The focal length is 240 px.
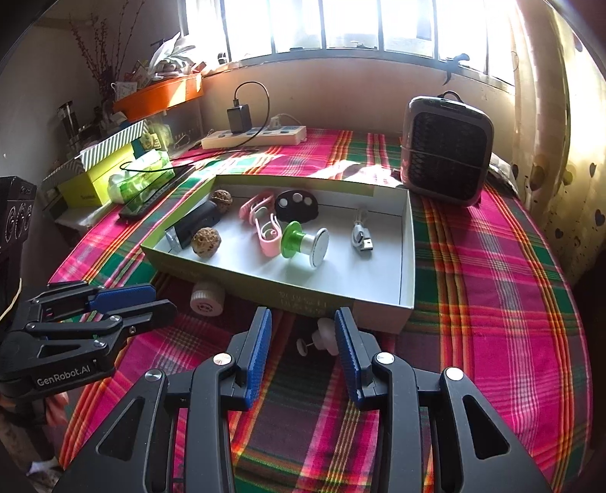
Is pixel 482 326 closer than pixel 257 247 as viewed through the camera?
Yes

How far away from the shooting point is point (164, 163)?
0.389 metres

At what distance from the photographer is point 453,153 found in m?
0.218

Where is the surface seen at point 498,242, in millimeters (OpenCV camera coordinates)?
(236, -7, 210)

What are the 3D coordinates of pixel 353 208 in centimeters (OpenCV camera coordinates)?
(5.7, -4.4, 26.0)

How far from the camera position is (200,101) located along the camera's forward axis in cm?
58.5

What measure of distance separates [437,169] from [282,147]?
0.307 metres

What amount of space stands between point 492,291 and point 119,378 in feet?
1.112

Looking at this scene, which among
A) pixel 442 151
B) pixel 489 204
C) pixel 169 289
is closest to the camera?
pixel 169 289

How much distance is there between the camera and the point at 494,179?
336 millimetres

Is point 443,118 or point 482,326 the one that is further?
point 443,118

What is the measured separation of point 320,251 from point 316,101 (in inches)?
19.72

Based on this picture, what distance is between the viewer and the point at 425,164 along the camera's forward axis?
0.247 m

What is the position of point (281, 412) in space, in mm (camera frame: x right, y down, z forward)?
(-13, 102, 118)

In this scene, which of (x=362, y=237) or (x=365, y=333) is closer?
(x=365, y=333)

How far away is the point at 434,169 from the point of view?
0.799 feet

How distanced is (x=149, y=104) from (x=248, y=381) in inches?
25.61

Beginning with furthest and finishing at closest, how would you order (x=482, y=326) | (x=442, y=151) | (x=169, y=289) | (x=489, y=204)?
(x=489, y=204)
(x=442, y=151)
(x=169, y=289)
(x=482, y=326)

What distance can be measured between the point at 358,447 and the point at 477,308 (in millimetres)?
145

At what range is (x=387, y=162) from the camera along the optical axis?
374mm

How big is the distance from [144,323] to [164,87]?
584mm

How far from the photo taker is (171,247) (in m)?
0.230

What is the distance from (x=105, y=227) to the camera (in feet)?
0.990
